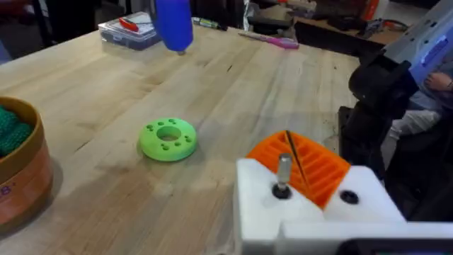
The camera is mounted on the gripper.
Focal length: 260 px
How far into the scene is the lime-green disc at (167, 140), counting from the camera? 16.3 in
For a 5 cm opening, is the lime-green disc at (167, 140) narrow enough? no
